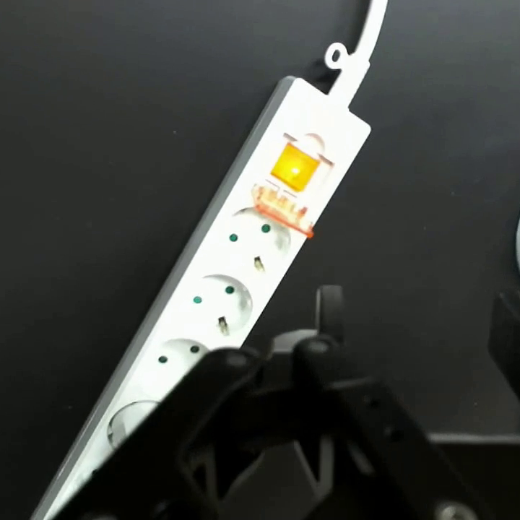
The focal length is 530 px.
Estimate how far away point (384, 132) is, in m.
0.326
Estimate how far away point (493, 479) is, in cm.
8.7
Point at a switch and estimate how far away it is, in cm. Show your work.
Location: (295, 167)
Edges: (278, 158), (311, 178)
Apparent size = sqrt((311 - 278)^2 + (178 - 158)^2) = 39 px
Physical size ≈ 2.0 cm
Distance = focal length * physical size / apparent size = 530 * 2.0 / 39 = 27.2 cm
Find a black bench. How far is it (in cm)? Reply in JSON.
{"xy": [6, 217], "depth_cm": 28.1}
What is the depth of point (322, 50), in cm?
30.0
